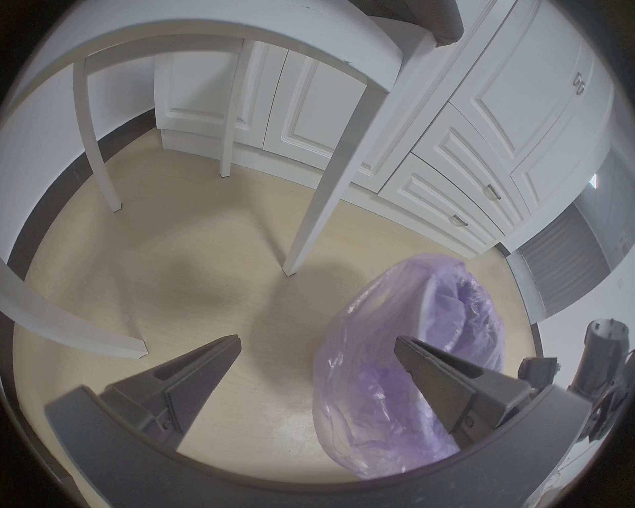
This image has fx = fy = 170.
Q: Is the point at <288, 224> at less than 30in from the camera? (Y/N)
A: Y
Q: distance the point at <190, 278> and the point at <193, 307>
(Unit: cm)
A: I get 5.9cm.
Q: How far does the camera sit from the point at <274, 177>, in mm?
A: Maybe 540mm.
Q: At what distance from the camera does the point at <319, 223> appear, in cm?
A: 23.9cm.
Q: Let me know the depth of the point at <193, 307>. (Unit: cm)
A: It's roughly 26.5cm from the lens.
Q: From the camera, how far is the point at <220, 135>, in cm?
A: 41.1cm or so.
